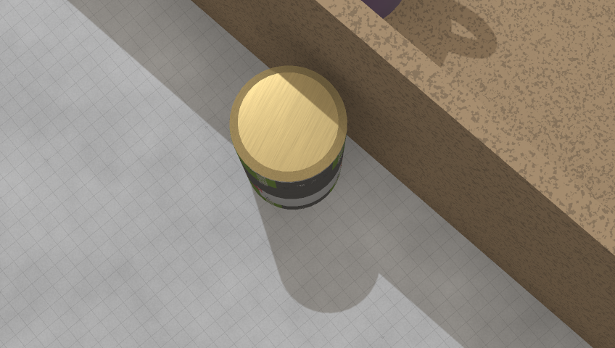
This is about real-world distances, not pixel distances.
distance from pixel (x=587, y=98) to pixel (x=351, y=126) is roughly 13.8 cm
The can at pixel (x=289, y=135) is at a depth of 52.6 cm.
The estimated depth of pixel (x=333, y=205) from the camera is 65.6 cm.
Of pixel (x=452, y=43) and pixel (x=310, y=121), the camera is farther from pixel (x=452, y=43).
